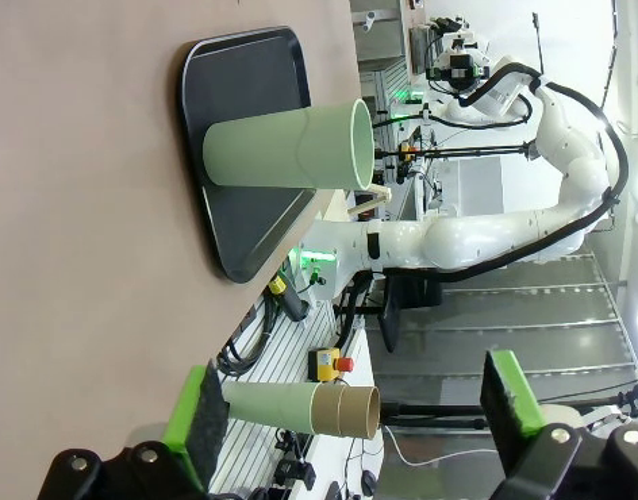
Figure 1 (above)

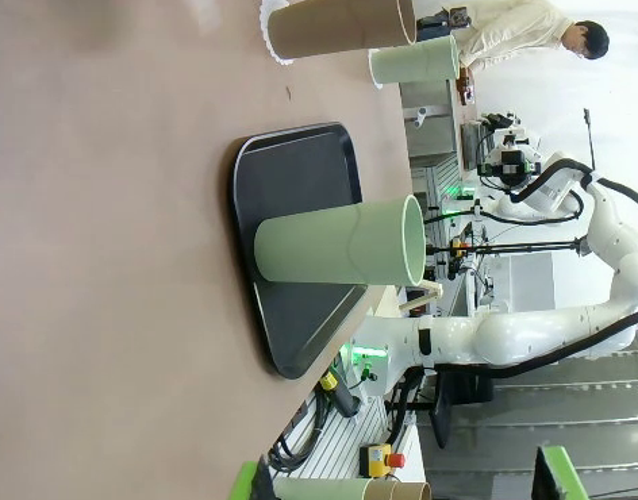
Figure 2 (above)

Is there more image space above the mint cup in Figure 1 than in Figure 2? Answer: no
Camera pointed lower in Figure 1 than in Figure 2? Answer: yes
